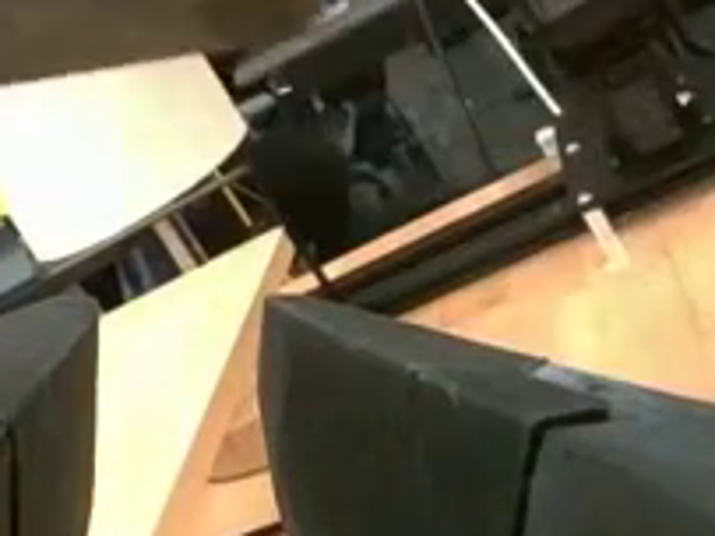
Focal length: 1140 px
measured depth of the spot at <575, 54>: 28.7 in
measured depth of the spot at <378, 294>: 32.1 in
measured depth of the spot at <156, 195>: 25.5 in
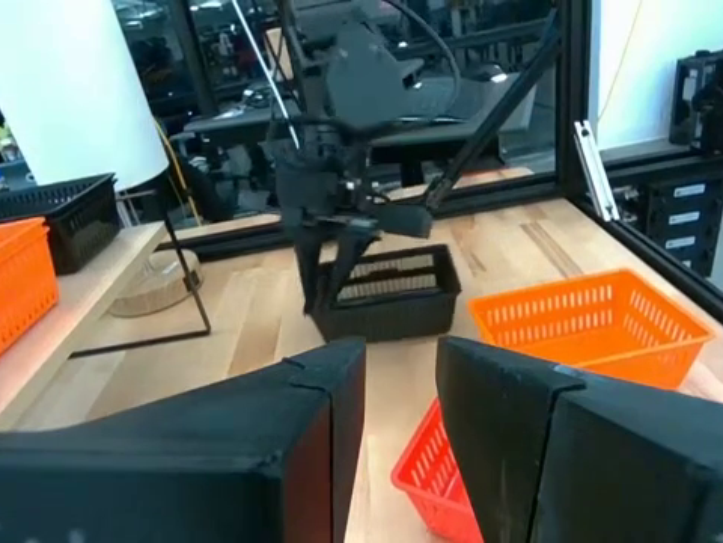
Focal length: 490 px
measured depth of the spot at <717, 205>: 28.9 in
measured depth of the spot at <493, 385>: 3.1 in
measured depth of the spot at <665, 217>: 29.1 in
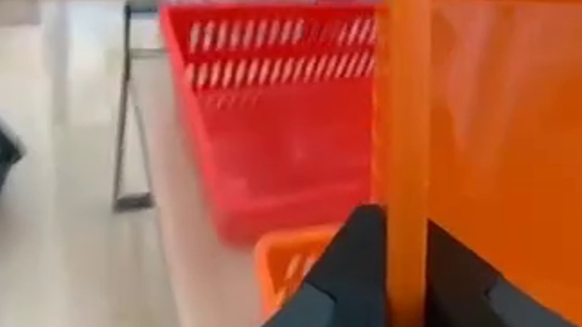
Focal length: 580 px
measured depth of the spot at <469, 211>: 6.5 in
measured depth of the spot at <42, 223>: 16.3 in
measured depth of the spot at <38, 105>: 18.4 in
